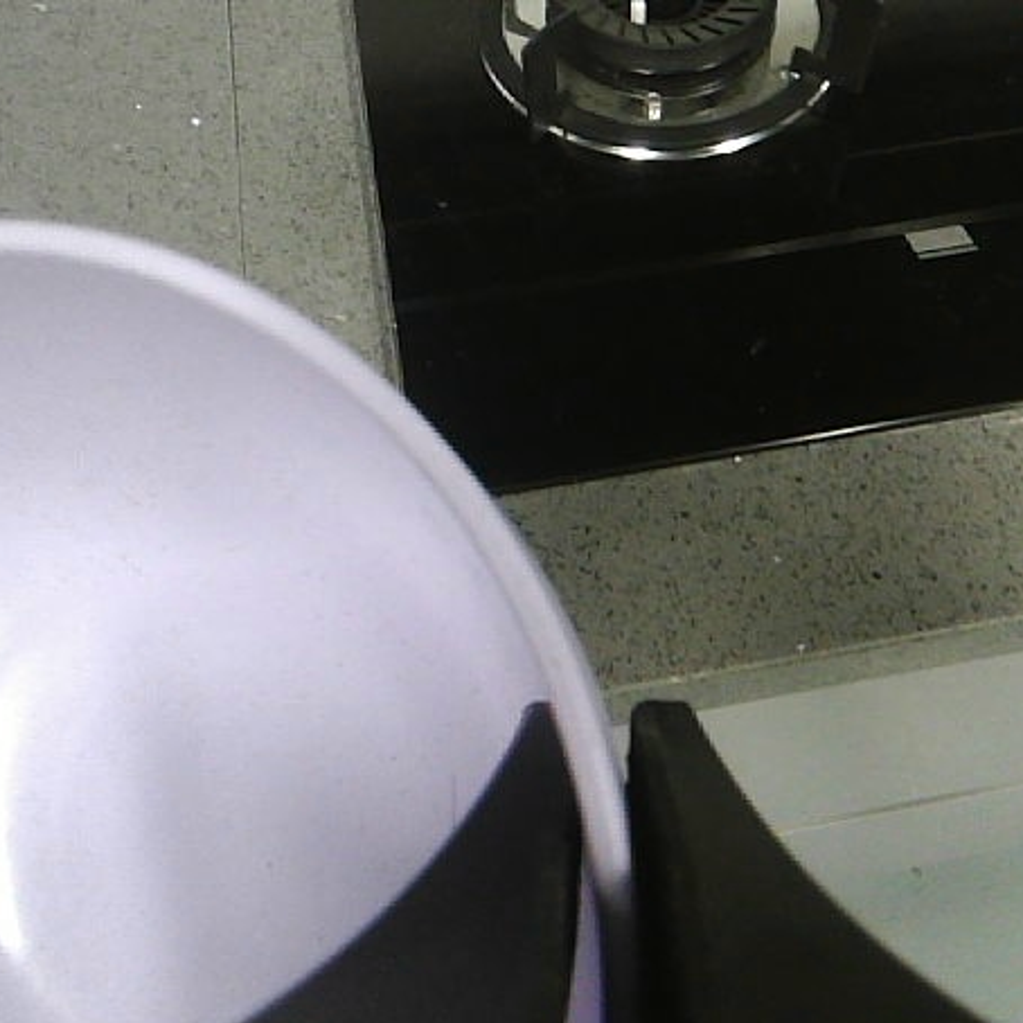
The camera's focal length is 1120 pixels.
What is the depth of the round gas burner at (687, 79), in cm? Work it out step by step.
True span ~ 15.3 cm
Endpoints: (494, 79), (825, 79)
Span in pixels = 825 - 494 = 331 px
Distance from the camera = focal length * true span / span in pixels = 1120 * 15.3 / 331 = 51.8 cm
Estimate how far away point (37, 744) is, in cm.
16.0
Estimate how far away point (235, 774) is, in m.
0.155
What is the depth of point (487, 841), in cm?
8.7
